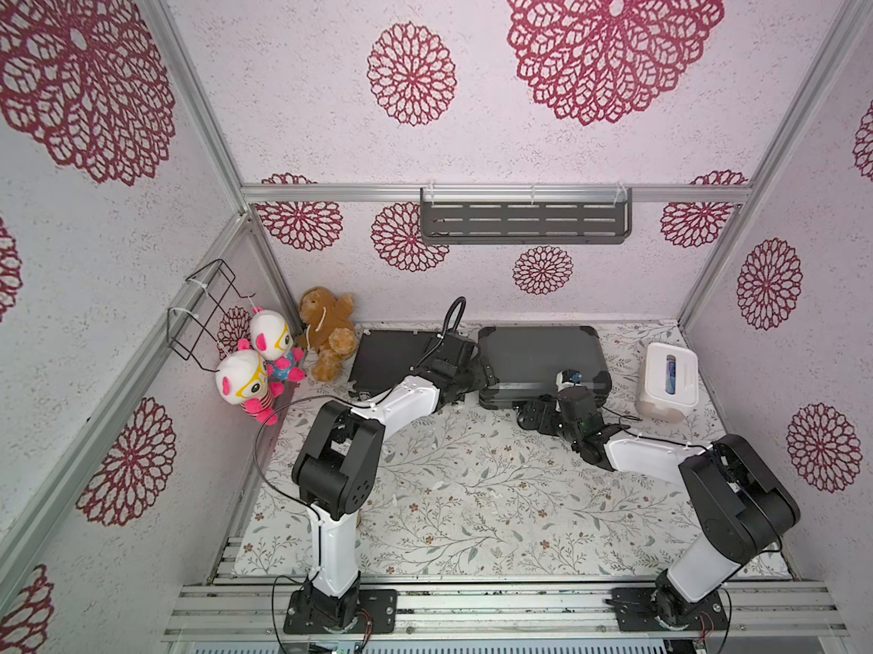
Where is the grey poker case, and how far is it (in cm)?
(527, 362), 100.8 cm
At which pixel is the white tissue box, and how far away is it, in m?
(670, 388), 1.015 m
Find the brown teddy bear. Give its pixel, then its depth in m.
(329, 337), 1.006 m
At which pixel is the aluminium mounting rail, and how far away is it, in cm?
(513, 609), 76.9 cm
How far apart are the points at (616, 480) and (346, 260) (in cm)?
88.9
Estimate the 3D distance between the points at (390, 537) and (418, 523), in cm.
6.1
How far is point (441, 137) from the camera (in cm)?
86.7
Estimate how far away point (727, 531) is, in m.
0.476
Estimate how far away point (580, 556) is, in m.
0.821
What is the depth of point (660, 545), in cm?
83.4
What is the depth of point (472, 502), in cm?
89.1
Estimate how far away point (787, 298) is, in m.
0.884
